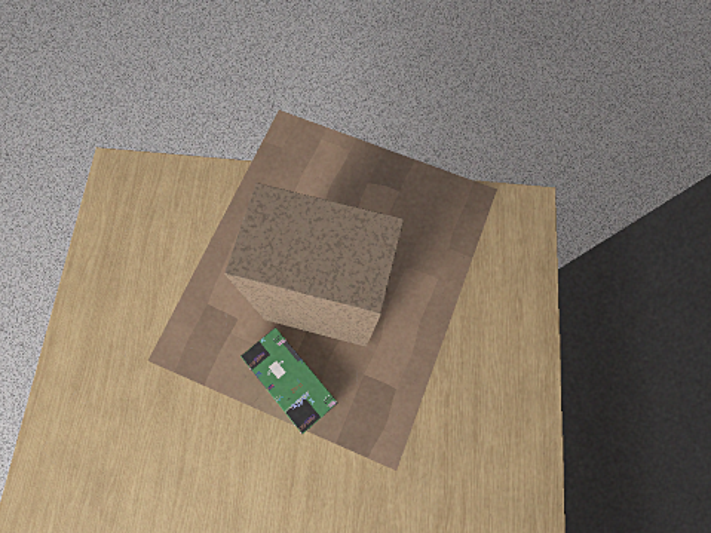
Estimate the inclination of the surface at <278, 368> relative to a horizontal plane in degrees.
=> 0
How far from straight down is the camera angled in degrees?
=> 18
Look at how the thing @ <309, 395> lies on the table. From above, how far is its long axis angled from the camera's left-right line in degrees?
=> 49
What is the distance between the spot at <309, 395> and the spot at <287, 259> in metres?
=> 0.228
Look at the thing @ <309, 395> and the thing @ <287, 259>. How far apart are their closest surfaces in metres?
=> 0.009
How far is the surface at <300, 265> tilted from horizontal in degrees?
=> 0
